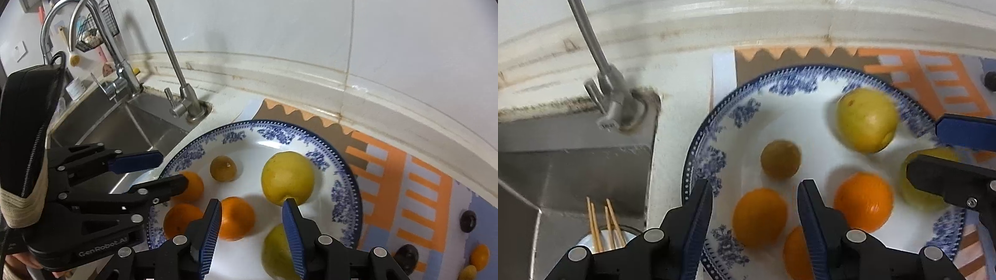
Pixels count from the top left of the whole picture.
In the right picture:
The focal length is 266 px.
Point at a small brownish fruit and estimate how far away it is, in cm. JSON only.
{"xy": [780, 158], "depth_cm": 17.5}
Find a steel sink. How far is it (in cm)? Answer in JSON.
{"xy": [542, 193], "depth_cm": 29.9}
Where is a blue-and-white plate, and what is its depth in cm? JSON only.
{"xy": [710, 128], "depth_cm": 20.1}
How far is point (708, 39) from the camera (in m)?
0.28
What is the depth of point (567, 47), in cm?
25.3
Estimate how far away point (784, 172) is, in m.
0.17
